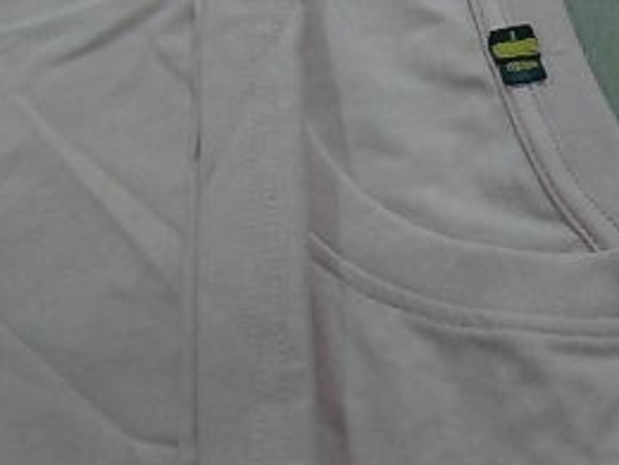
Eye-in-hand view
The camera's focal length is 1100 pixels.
- the neckline at (558, 158) camera range: 25.7 centimeters
- distance from the neckline at (558, 158) to the shirt at (22, 256): 12.8 centimeters
- camera range to the point at (101, 184): 27.3 centimeters
- real distance the point at (517, 282) to the point at (177, 82): 10.1 centimeters
